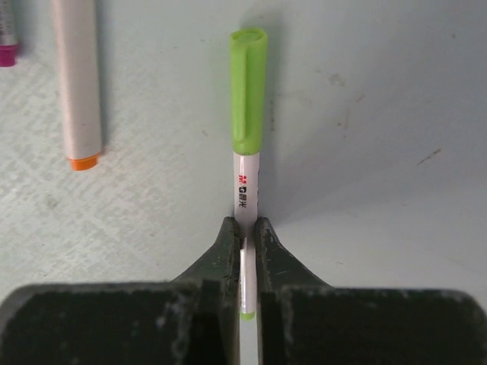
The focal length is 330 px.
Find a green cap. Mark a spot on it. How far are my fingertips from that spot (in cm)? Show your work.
Where the fingertips would meet: at (248, 222), depth ~ 14.9 cm
Green cap: at (248, 39), depth ~ 10.2 cm
Forward = object depth - fingertip depth = 10.2 - 14.9 = -4.7 cm
Right of the fingertips ~ 0.0 cm
Down from the fingertips ~ -6.3 cm
Total distance = sqrt(forward**2 + right**2 + down**2) = sqrt((-4.7)**2 + 0.0**2 + (-6.3)**2) = 7.9 cm
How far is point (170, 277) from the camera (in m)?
0.173
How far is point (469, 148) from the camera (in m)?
0.129
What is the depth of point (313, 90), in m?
0.118
